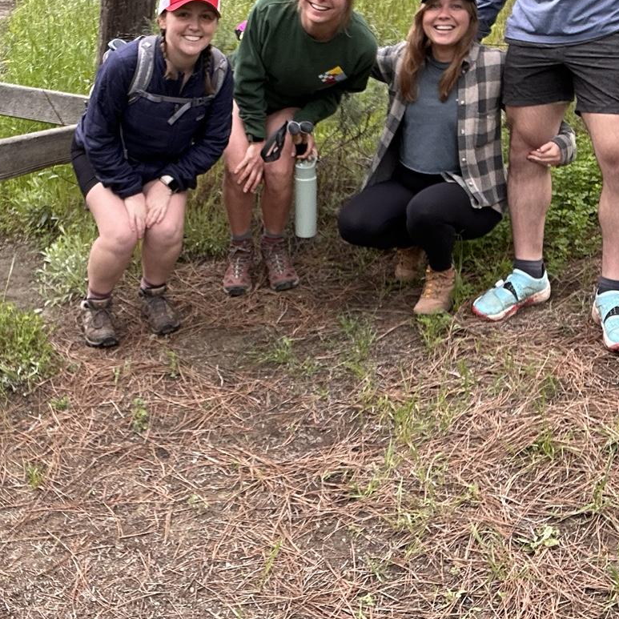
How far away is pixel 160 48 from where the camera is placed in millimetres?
4137

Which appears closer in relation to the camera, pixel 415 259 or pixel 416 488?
pixel 416 488

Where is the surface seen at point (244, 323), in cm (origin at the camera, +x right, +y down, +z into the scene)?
(-28, 6, 460)

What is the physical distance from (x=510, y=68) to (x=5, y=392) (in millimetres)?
2347

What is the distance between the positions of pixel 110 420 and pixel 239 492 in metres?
0.63

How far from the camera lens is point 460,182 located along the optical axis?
4.44 metres

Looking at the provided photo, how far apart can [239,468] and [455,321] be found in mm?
1142

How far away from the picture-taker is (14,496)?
3606 mm

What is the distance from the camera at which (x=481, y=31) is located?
4472mm

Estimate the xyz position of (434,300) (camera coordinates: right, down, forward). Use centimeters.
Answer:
(51, -4, 447)

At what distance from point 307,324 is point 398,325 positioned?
378mm

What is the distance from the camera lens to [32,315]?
4.28 metres

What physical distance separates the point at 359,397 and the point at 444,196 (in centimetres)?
94

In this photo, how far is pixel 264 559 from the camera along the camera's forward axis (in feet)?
11.1

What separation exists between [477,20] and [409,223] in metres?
0.86

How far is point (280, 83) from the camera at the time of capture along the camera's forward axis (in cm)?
463

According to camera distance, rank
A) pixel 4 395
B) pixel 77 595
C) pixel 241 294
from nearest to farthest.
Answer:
pixel 77 595 → pixel 4 395 → pixel 241 294

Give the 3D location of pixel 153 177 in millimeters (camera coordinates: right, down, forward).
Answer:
(-649, -549, 4382)

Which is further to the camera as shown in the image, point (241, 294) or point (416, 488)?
point (241, 294)

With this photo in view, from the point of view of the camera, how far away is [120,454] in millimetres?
3823

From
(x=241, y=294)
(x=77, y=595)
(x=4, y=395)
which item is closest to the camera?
(x=77, y=595)

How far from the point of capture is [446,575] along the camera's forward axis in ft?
10.8

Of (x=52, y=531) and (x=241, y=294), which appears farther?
(x=241, y=294)
